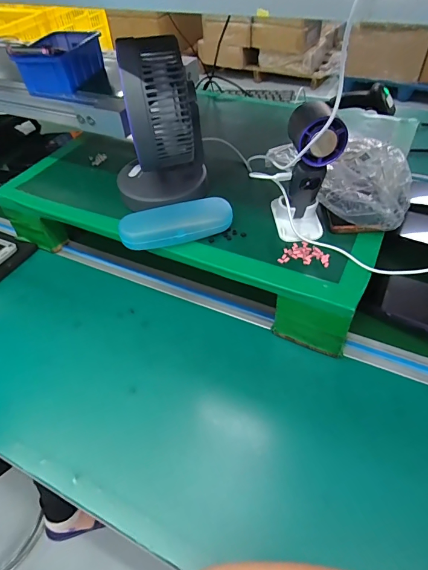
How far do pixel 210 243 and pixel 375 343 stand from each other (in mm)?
264

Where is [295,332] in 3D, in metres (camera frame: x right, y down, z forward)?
(0.109, 0.063, 0.491)

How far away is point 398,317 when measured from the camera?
0.50 metres

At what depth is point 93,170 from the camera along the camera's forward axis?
25.91 inches

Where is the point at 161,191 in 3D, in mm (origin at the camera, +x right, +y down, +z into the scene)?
(-79, -141, 556)

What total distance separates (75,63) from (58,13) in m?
1.52

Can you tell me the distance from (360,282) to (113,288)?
374 millimetres

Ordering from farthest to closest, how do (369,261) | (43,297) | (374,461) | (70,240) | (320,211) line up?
1. (70,240)
2. (43,297)
3. (320,211)
4. (369,261)
5. (374,461)

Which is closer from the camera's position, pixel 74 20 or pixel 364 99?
pixel 364 99

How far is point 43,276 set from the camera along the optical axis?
2.046 feet

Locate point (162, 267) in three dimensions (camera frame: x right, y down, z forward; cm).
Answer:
(-8.8, -2.9, 62.2)

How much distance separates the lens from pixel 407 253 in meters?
0.60

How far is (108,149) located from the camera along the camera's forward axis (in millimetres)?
689

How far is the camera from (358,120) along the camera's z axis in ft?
2.41

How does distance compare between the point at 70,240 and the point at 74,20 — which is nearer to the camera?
the point at 70,240

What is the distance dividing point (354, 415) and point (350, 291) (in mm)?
151

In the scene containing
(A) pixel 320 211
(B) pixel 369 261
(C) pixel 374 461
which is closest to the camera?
(C) pixel 374 461

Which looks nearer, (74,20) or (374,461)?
(374,461)

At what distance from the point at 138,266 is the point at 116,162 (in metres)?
0.20

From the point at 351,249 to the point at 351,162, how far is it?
15.8 centimetres

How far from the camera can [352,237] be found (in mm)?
494

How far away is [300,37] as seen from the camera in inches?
95.04

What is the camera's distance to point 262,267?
0.47 m
